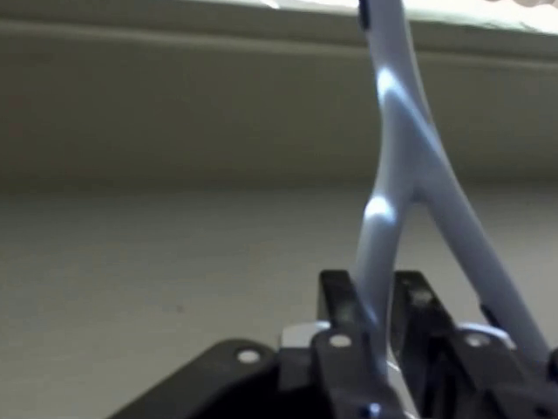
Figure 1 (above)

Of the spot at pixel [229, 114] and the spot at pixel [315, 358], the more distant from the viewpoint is the spot at pixel [229, 114].
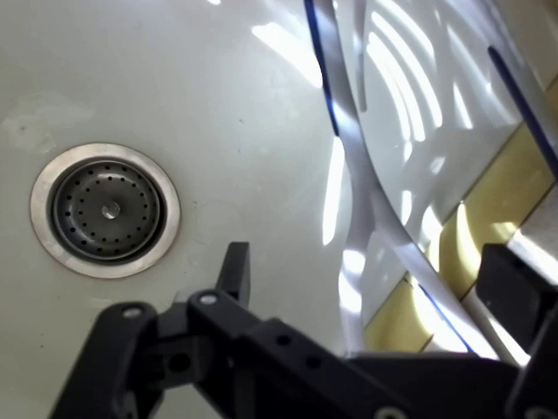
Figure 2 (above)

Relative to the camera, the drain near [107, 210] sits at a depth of 13 inches.
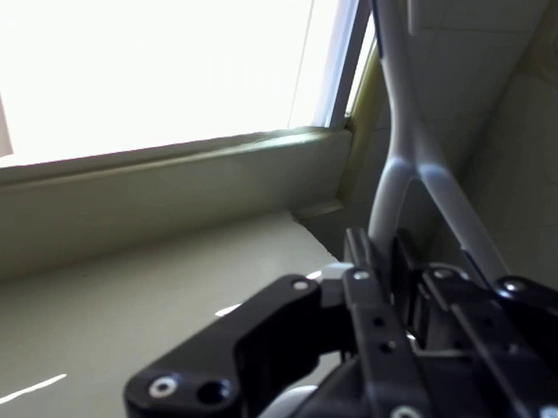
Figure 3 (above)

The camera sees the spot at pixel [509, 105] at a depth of 22 inches.
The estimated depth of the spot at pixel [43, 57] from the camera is 10 inches.
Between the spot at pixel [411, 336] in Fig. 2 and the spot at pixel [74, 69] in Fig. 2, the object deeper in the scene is the spot at pixel [74, 69] in Fig. 2.
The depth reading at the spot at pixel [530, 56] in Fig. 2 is 8 inches.
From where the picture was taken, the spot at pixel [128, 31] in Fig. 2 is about 12 inches away.
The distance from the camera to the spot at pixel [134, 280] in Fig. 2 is 14 inches.
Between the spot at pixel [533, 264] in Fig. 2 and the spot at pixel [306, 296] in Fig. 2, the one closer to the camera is the spot at pixel [533, 264] in Fig. 2.
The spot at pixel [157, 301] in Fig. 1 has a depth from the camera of 10 inches.
